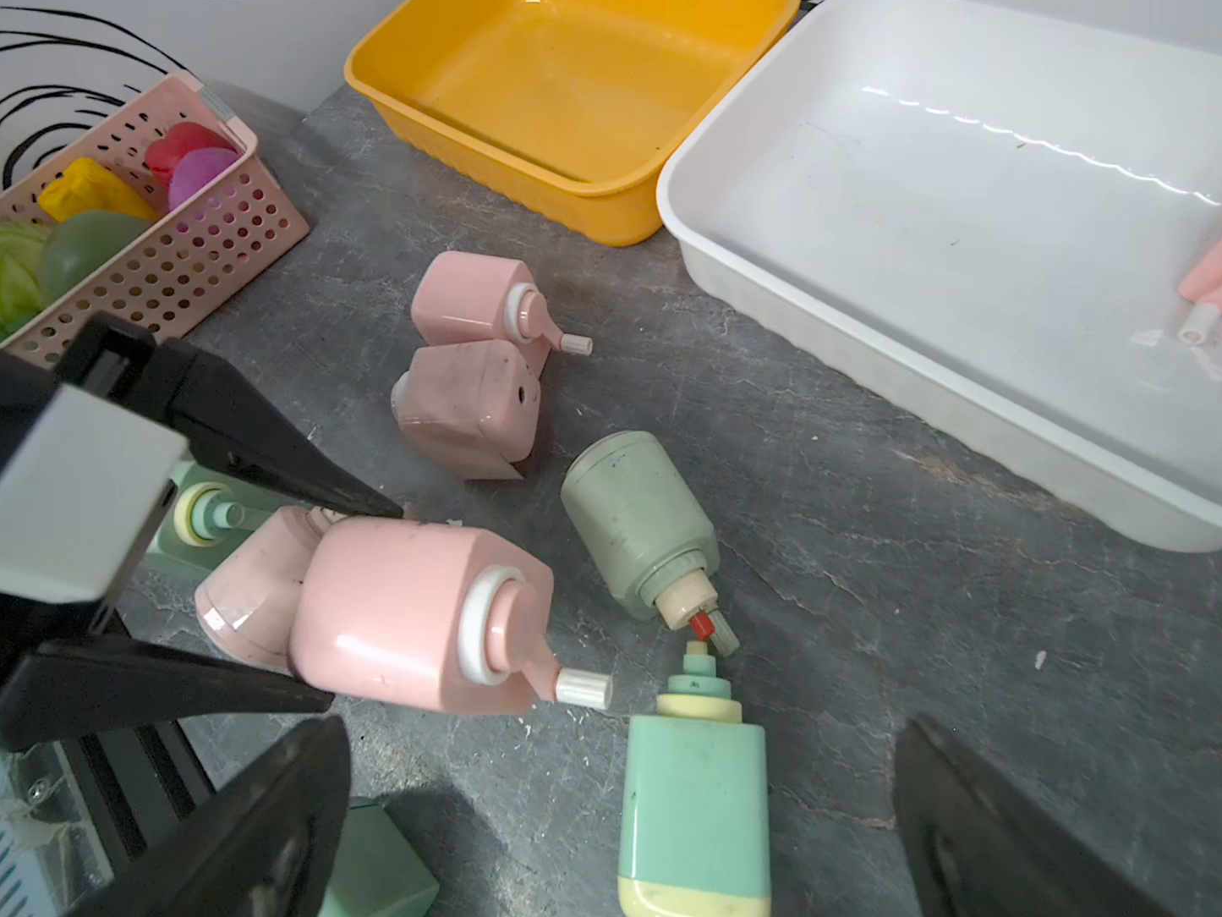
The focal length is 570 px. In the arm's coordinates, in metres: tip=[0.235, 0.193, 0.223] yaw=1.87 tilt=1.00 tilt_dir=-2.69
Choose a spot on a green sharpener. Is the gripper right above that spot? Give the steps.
Green sharpener: pixel (694, 804)
Going straight down, the gripper lands at: (702, 760)
Offset right in the image ≈ -0.003 m
Offset up in the image ≈ -0.013 m
Image right, in the arm's axes = (cos(yaw), sin(yaw)) = (cos(1.87), sin(1.87)) = (-0.295, 0.956)
Image up, in the arm's axes = (-sin(yaw), cos(yaw)) = (-0.956, -0.295)
Move = offset right × image right + offset up × image up = -0.003 × (-0.295, 0.956) + (-0.013) × (-0.956, -0.295) = (0.013, 0.001) m
New position = tip + move = (0.235, 0.193) + (0.013, 0.001) = (0.248, 0.194) m
Length of the move = √(0.013² + 0.001²) = 0.013 m
Lined up (within 0.02 m)? 0.013 < 0.02, so yes
